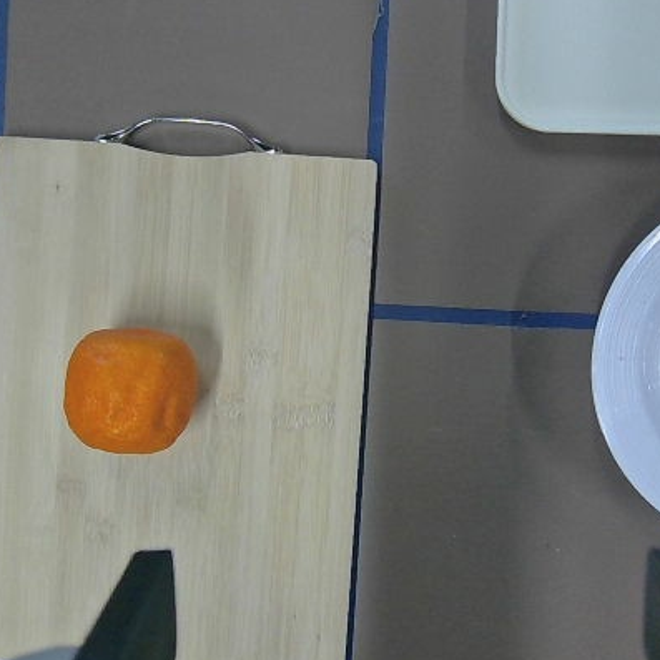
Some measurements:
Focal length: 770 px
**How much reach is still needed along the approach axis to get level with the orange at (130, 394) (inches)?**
about 10 in

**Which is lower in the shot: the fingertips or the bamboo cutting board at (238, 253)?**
the fingertips

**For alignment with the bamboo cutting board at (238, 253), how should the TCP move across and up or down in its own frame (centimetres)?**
8 cm left / 5 cm up

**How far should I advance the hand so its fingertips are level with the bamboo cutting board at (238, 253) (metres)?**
about 0.33 m

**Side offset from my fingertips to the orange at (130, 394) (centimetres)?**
13 cm left

